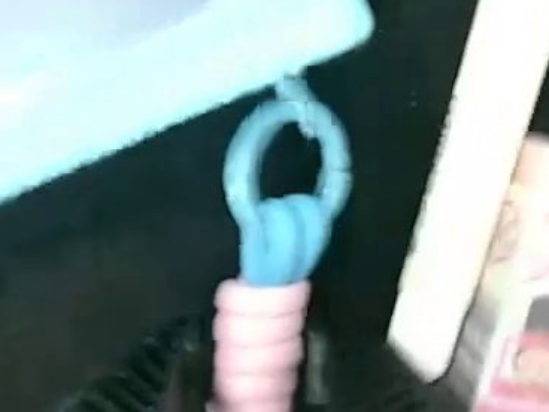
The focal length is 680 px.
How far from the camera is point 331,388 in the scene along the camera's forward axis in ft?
0.35

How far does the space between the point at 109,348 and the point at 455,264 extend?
64 mm

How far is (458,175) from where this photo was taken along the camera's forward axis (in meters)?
0.11

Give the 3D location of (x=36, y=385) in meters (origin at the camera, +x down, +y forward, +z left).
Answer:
(0.034, 0.125, 0.044)

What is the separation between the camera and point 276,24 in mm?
109

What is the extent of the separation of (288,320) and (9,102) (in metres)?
0.06

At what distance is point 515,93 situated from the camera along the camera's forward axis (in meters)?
0.11

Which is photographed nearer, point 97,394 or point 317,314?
point 97,394

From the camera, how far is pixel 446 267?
11.4cm

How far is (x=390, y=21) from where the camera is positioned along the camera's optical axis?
0.12 meters

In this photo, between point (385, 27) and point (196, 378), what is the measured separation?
68 millimetres

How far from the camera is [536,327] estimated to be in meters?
0.11

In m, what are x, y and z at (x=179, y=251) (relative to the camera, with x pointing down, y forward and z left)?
(0.008, 0.120, 0.017)

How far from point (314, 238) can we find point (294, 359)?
0.02 metres

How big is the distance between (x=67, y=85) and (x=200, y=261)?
0.123 feet

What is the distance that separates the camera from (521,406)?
11.4cm

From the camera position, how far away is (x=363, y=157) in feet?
0.40

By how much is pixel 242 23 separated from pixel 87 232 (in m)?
0.04

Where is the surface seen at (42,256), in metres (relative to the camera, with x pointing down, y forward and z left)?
(0.009, 0.120, 0.041)

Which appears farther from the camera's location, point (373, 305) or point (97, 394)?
point (373, 305)
